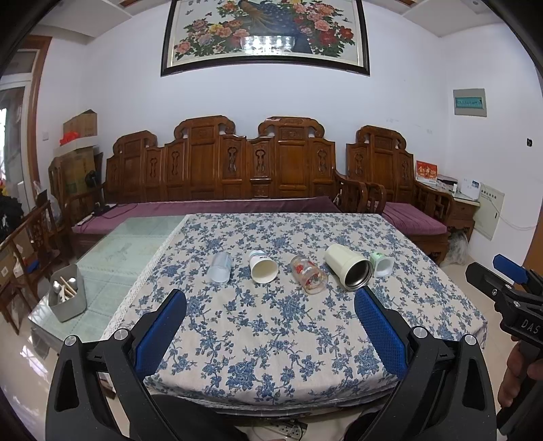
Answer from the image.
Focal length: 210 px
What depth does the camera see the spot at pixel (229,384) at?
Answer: Estimated at 278 mm.
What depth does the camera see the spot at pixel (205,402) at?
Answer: Estimated at 273 mm.
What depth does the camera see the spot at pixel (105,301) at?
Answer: Estimated at 418 mm.
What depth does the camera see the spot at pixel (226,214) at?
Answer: Estimated at 976 mm.
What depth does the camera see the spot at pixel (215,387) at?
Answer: Estimated at 269 mm.
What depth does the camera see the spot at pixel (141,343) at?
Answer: Estimated at 65 mm.
